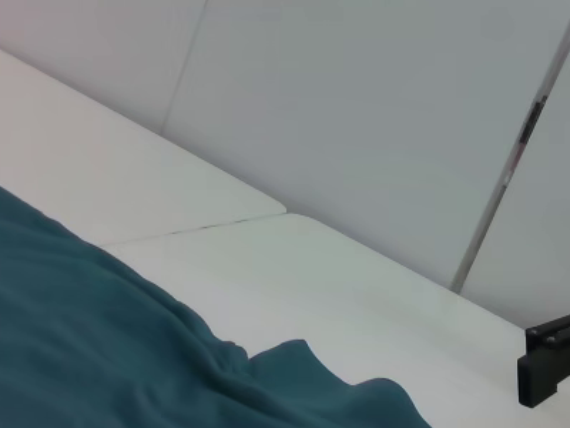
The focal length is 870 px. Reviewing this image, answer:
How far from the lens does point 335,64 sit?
89.2 cm

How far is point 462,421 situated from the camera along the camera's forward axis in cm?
58.8

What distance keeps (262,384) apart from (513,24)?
45.5 cm

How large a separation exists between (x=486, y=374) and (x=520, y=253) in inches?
7.19

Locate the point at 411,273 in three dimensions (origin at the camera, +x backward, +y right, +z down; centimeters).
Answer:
(-86.3, 12.6, 5.9)

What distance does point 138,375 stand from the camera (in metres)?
0.483

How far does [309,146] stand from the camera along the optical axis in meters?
0.918

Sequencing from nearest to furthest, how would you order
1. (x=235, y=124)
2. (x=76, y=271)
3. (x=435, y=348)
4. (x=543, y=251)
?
(x=76, y=271) < (x=435, y=348) < (x=543, y=251) < (x=235, y=124)

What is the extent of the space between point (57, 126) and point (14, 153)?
128 millimetres

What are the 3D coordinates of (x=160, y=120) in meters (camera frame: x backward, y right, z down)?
(-1.000, -0.143, -0.107)

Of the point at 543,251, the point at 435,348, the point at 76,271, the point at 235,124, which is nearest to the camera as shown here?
the point at 76,271

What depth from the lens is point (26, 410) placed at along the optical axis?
420 mm

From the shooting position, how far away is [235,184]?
0.926 meters

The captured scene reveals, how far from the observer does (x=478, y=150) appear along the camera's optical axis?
83.4 cm

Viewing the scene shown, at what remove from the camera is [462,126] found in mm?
838

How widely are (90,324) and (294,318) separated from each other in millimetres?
175

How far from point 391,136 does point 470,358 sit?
0.262 metres

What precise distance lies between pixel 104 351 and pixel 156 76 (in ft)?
1.816

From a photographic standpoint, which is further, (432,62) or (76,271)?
(432,62)

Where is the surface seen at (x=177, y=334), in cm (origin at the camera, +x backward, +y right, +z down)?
(-53.3, -6.5, 7.2)

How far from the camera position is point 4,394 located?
0.426m

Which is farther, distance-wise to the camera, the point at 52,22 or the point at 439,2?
the point at 52,22

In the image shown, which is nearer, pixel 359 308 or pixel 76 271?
pixel 76 271
